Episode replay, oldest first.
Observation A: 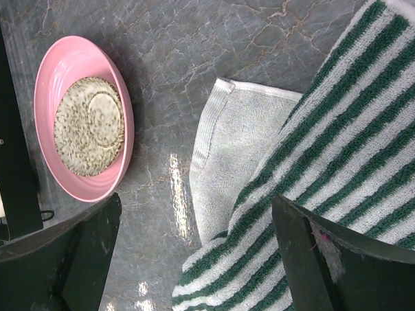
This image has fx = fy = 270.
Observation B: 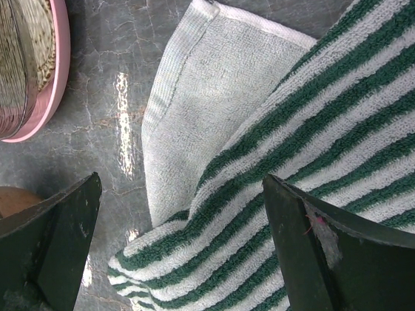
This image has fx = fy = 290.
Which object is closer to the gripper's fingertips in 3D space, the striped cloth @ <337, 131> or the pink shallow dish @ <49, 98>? The striped cloth.
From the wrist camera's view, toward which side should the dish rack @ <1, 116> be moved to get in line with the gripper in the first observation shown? Right.
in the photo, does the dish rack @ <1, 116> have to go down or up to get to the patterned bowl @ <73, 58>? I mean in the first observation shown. Up.
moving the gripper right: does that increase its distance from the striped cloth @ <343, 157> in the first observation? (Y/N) N.
